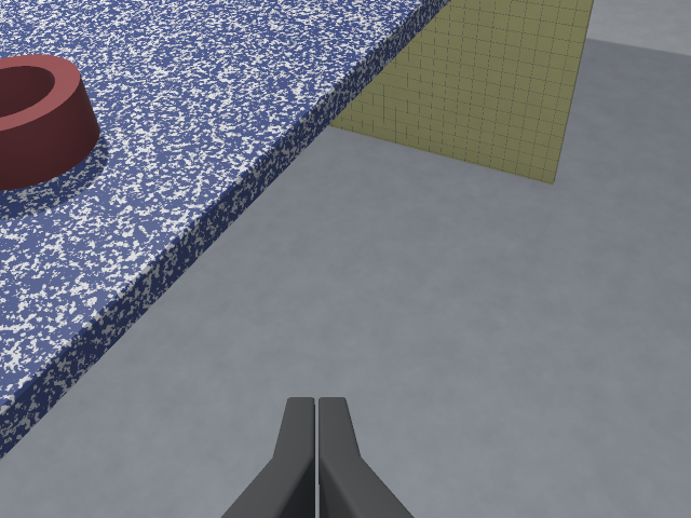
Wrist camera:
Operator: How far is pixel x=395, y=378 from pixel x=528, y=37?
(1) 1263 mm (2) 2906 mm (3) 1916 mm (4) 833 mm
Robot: (4) 833 mm
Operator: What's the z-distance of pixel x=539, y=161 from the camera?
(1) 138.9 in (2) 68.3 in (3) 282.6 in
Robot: (2) 68.3 in
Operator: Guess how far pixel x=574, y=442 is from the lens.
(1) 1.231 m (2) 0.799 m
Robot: (1) 1.231 m
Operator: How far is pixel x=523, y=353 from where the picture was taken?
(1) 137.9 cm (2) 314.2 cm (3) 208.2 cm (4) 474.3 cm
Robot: (1) 137.9 cm
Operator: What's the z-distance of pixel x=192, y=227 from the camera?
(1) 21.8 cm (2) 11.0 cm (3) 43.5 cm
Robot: (3) 43.5 cm
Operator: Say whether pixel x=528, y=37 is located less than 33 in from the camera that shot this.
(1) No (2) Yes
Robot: (1) No
